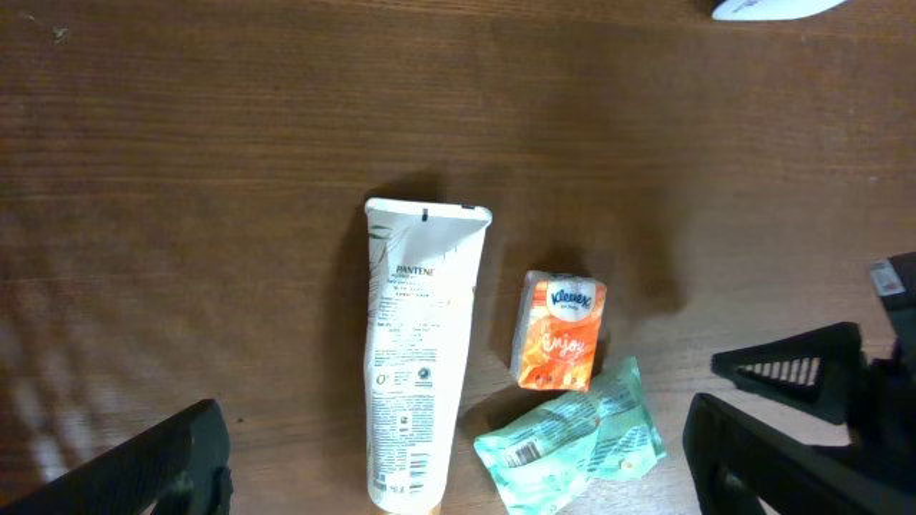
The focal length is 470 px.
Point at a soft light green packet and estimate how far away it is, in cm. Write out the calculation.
Pixel: (583, 438)
Opposite edges: (498, 489), (647, 410)
Size in pixels = √((647 - 498)² + (489 - 410)²) = 169 px
Physical size ≈ 11.6 cm
Depth = focal length · physical size / size in pixels = 470 · 11.6 / 169 = 32.3 cm
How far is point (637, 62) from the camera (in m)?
0.30
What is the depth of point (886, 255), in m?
0.39
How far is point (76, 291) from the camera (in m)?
0.26
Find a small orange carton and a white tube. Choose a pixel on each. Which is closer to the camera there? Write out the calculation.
Small orange carton: pixel (561, 309), depth ≈ 29.7 cm
White tube: pixel (424, 235), depth ≈ 26.9 cm
Depths: 26.9 < 29.7
Closer: white tube
